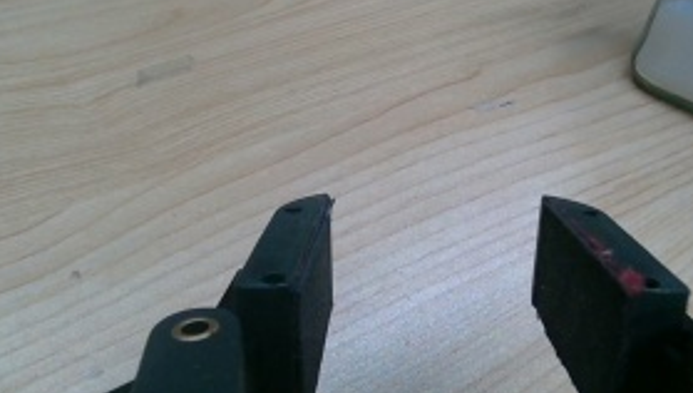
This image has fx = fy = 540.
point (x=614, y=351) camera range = 70 millimetres
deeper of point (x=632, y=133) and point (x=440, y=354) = point (x=632, y=133)
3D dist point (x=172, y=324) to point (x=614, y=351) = 59 millimetres
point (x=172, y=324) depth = 71 millimetres
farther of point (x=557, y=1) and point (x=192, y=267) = point (x=557, y=1)
